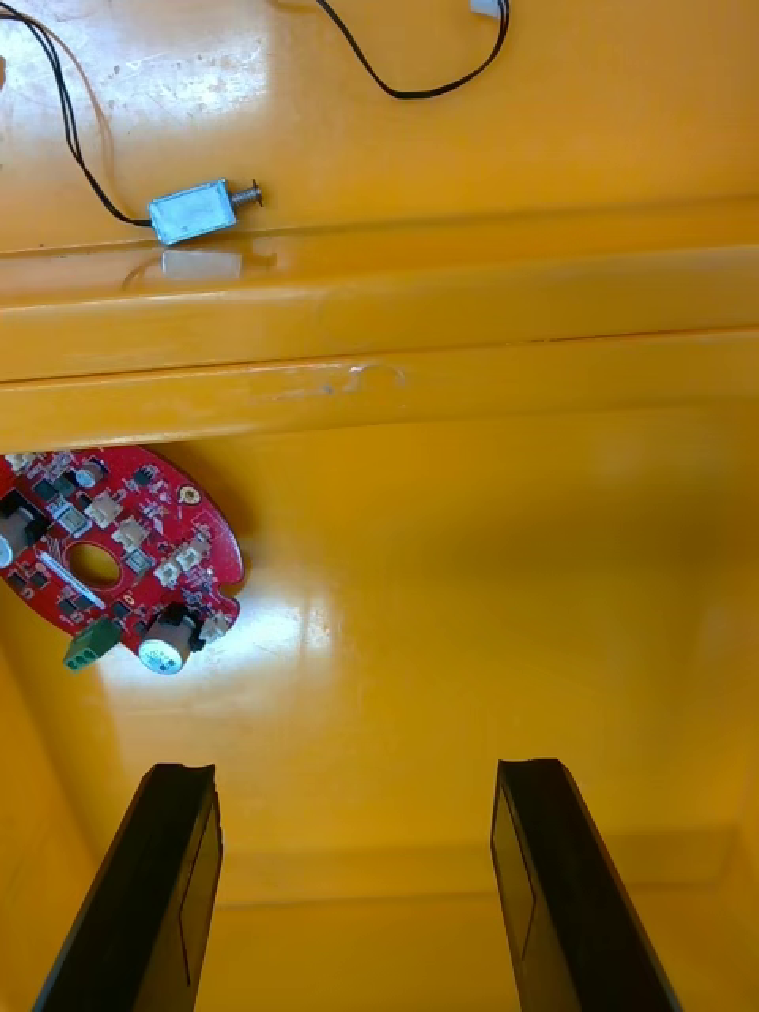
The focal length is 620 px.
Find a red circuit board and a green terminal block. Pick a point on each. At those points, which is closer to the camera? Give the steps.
Red circuit board: pixel (166, 511), depth ≈ 19.3 cm
Green terminal block: pixel (95, 641), depth ≈ 21.4 cm
Compare the depths: 19.3 < 21.4
Closer to the camera: red circuit board
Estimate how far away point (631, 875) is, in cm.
29.4
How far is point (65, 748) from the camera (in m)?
0.263
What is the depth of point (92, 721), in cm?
25.5
